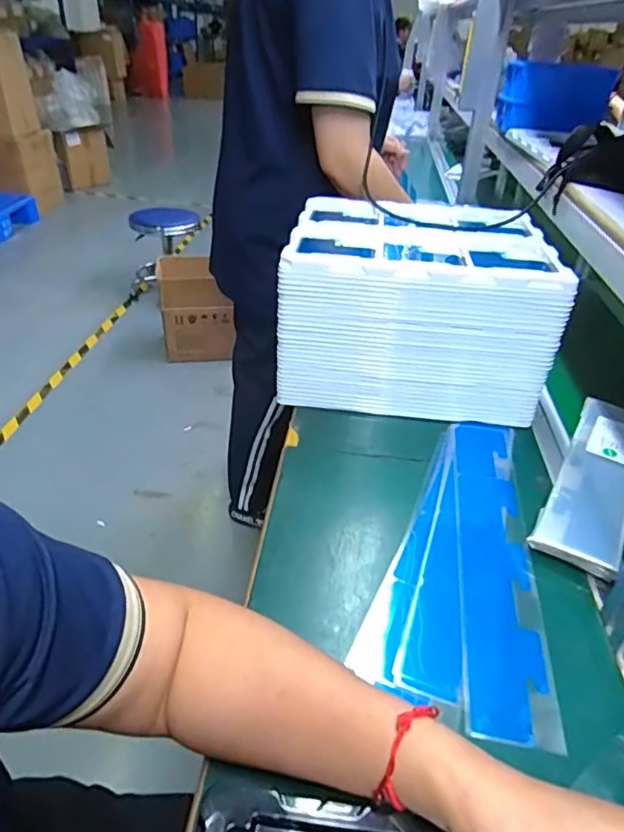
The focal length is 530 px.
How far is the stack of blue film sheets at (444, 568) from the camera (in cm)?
52.2
